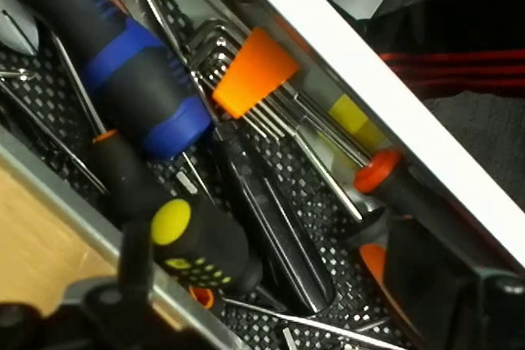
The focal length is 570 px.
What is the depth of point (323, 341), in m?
0.39
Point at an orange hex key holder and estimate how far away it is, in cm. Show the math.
Pixel: (257, 72)
Edges: (232, 58), (268, 94)
Span in the image = sqrt((268 - 232)^2 + (94 - 58)^2) = 51 px
True span: about 3.1 cm
Distance from the camera = focal length * true span / span in the image = 570 * 3.1 / 51 = 34.6 cm
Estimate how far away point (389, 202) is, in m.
0.35
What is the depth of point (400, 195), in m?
0.34
